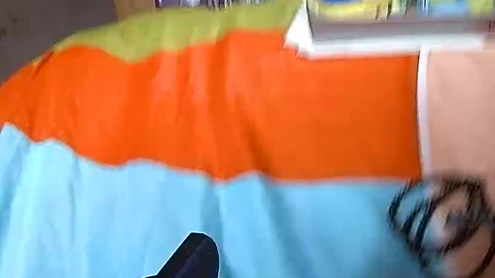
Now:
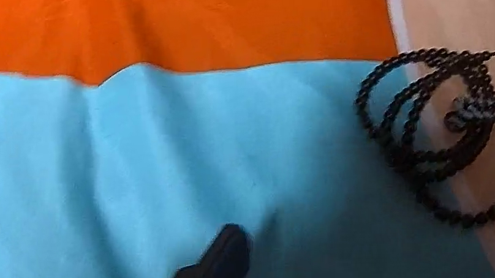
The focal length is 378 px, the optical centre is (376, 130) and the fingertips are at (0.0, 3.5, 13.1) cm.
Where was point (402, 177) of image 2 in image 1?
[412, 257]
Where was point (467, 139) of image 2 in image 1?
[458, 236]
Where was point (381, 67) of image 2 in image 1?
[409, 186]
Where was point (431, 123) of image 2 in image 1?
[437, 225]
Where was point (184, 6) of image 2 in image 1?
[282, 136]
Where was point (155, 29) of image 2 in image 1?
[263, 149]
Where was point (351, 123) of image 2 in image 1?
[385, 223]
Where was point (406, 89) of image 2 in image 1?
[422, 203]
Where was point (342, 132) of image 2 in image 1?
[378, 227]
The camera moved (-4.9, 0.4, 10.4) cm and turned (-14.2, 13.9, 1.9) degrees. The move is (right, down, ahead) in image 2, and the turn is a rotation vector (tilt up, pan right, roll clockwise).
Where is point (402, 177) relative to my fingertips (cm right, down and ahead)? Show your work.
Match in image 1: (412, 257)
Lens distortion: small
With the camera's turn undone = (412, 257) rotated by (14.2, -13.9, -1.9) degrees = (322, 159)
Parallax in x = 322 - 402 = -80 px
Pixels from centre = 322 - 376 = -54 px
Depth = (focal length * move right - pixels from centre * move ahead) / parallax = (378 * (-4.9) - (-54) * 10.4) / (-80) = (-1852.2 - (-561.6)) / (-80) = -1290.6 / (-80) = 16.1 cm
Right of the camera = (x - centre x) * depth / focal length = (402 - 376) * 16.1 / 378 = 1.1 cm
Down from the camera = (y - centre y) * depth / focal length = (177 - 130) * 16.1 / 378 = 2.0 cm
From the fingertips = (right, down, depth) - fingertips = (1.1, 2.0, 16.1) - (0.0, 3.5, 13.1) = (1.1, -1.5, 3.0) cm
Would the fingertips close on that exact spot? no
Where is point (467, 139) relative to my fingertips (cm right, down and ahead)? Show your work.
Match in image 1: (458, 236)
Lens distortion: small
With the camera's turn undone = (458, 236) rotated by (14.2, -13.9, -1.9) degrees = (365, 137)
Parallax in x = 365 - 467 = -102 px
Pixels from centre = 365 - 376 = -11 px
Depth = (focal length * move right - pixels from centre * move ahead) / parallax = (378 * (-4.9) - (-11) * 10.4) / (-102) = (-1852.2 - (-114.4)) / (-102) = -1737.8 / (-102) = 17.0 cm
Right of the camera = (x - centre x) * depth / focal length = (467 - 376) * 17.0 / 378 = 4.1 cm
Down from the camera = (y - centre y) * depth / focal length = (139 - 130) * 17.0 / 378 = 0.4 cm
From the fingertips = (right, down, depth) - fingertips = (4.1, 0.4, 17.0) - (0.0, 3.5, 13.1) = (4.1, -3.1, 3.9) cm
Would the fingertips close on that exact spot? no
